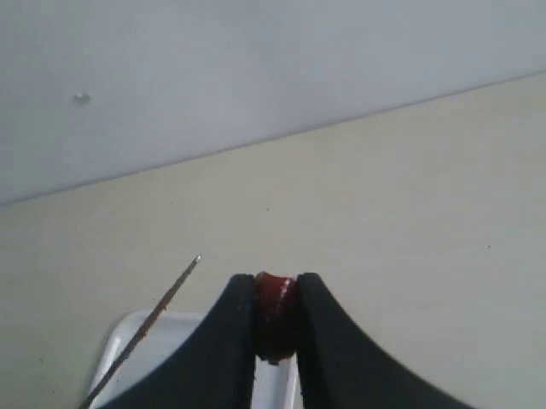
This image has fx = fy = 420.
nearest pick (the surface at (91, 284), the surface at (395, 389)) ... surface at (395, 389)
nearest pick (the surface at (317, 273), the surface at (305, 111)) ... surface at (317, 273)
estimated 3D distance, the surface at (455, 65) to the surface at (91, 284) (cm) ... 43.6
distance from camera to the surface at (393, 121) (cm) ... 42.5
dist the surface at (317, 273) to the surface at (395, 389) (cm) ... 30.2
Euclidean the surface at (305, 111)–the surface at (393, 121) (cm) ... 9.1
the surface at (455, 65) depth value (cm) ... 38.5
